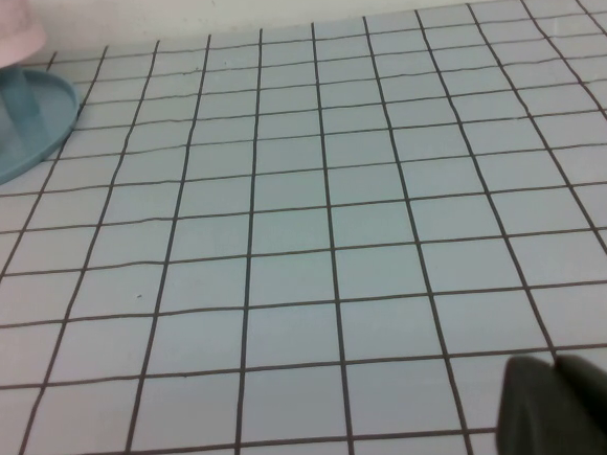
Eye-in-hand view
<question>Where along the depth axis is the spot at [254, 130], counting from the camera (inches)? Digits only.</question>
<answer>16.3</answer>
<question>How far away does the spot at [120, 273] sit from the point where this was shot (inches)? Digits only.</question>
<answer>12.8</answer>
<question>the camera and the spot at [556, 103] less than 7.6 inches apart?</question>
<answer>no</answer>
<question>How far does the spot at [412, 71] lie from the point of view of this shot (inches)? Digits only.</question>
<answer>18.1</answer>
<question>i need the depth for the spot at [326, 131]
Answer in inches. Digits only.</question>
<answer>16.1</answer>
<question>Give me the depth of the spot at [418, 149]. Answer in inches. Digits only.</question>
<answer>15.3</answer>
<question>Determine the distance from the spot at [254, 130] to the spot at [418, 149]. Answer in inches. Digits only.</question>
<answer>4.2</answer>
